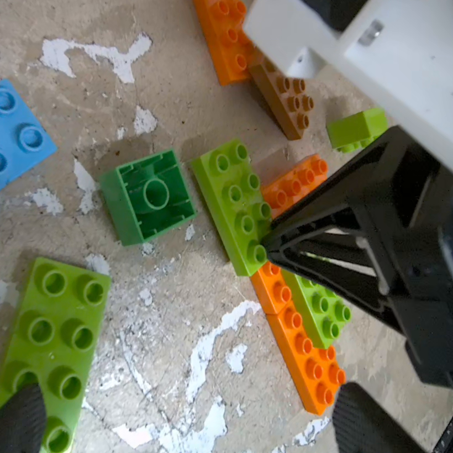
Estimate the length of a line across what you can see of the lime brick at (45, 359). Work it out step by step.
Physical size: about 3.1 cm
Edges: (7, 350), (89, 371)
Size in pixels = sqrt((89 - 7)^2 + (371 - 350)^2) = 85 px
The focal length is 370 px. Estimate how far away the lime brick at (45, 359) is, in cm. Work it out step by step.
Depth = focal length * physical size / size in pixels = 370 * 3.1 / 85 = 13.5 cm
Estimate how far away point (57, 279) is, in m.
0.14
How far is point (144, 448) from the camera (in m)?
0.16
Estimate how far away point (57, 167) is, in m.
0.16
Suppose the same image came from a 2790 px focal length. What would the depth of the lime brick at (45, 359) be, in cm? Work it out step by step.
Depth = focal length * physical size / size in pixels = 2790 * 3.1 / 85 = 101.8 cm
